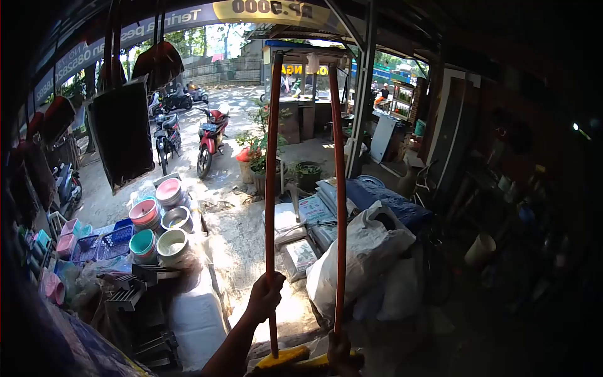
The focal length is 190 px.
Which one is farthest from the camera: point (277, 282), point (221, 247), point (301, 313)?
point (221, 247)

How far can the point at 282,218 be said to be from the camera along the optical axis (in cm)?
189.1

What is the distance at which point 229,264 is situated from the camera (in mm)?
1619

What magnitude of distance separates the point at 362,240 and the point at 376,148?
2.937 m

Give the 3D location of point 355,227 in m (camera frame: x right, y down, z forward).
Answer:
(0.327, 0.229, 1.158)

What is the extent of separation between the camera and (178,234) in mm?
1100

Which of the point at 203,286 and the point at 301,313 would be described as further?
the point at 301,313

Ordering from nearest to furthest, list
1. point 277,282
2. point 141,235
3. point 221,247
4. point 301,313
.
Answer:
1. point 277,282
2. point 141,235
3. point 301,313
4. point 221,247

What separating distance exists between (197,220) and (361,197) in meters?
1.484

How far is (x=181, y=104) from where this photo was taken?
708.0 centimetres

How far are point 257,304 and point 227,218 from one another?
1921 mm

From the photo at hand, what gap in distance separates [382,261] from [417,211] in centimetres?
58.9

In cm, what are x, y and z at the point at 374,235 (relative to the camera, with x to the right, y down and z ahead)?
(42.1, 26.2, 106.2)

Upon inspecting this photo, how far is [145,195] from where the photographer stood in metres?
1.264

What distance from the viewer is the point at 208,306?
93.2 centimetres

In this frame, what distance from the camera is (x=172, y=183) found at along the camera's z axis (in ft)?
4.452

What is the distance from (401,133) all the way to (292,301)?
126.52 inches

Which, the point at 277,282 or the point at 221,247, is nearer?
the point at 277,282

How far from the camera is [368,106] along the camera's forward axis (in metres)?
1.683

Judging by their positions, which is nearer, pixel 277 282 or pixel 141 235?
pixel 277 282

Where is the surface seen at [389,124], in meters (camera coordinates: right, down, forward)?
(1.579, -1.207, 3.144)

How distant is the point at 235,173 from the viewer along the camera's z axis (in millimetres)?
2950

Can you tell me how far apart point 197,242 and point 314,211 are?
1.234 meters
